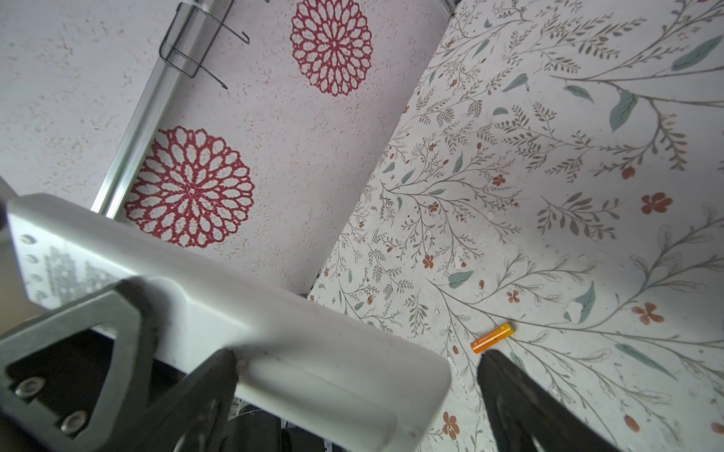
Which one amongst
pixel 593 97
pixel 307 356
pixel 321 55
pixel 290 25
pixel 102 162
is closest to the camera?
pixel 307 356

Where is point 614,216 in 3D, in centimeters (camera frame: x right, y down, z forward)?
(21.3, -0.2, 21.1)

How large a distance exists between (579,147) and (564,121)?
0.037 m

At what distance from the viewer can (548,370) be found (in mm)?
208

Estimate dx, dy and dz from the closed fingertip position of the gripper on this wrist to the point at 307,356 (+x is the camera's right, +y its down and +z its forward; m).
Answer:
(-0.017, -0.006, -0.006)

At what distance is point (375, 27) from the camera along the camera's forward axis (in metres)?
0.525

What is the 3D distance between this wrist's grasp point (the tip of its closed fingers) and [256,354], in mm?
36

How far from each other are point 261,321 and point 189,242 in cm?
48.6

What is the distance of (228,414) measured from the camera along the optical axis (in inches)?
3.59

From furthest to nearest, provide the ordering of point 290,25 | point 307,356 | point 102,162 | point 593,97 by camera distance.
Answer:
point 290,25, point 102,162, point 593,97, point 307,356

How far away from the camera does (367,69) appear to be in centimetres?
54.2

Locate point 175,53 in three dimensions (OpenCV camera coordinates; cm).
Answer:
(-27.1, -22.8, 37.3)

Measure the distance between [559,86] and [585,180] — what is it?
4.72 inches

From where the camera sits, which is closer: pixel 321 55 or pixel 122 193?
pixel 122 193

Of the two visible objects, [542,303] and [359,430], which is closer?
[359,430]

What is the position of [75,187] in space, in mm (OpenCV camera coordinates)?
(-437, -46, 389)

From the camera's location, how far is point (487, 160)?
32.4 cm

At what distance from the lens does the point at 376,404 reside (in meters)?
0.086

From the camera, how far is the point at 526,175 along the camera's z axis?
0.279 metres

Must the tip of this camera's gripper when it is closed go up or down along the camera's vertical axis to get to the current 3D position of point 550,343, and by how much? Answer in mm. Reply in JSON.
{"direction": "down", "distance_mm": 48}

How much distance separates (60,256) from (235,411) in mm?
338

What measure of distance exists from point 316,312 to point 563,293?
0.753 ft

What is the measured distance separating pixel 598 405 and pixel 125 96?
64.0cm

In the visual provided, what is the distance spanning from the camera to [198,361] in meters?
0.101

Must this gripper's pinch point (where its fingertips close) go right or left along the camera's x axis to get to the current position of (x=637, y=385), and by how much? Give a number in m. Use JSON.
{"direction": "right", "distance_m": 0.189}

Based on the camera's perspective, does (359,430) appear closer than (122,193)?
Yes

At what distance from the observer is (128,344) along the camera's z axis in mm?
95
